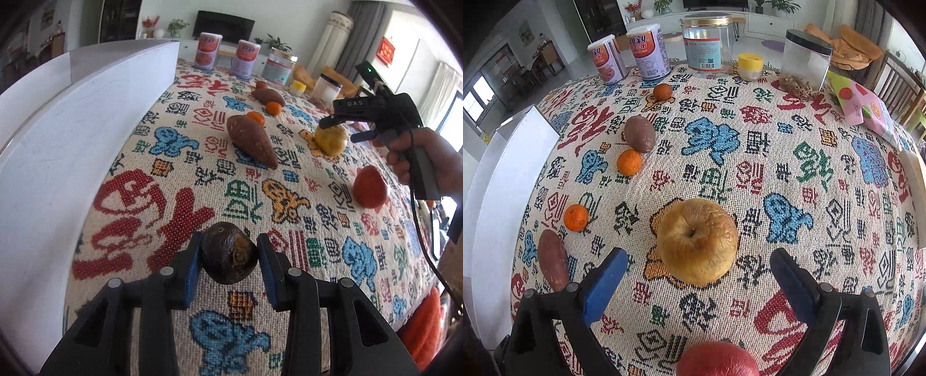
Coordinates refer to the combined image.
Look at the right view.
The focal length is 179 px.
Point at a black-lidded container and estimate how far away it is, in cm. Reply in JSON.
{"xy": [804, 63], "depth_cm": 18.4}
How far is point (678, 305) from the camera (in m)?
0.143
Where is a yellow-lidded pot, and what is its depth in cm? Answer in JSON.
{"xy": [750, 66], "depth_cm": 23.1}
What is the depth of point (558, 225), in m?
0.189
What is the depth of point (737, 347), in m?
0.099
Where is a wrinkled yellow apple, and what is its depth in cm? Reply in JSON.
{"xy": [696, 241], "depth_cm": 11.6}
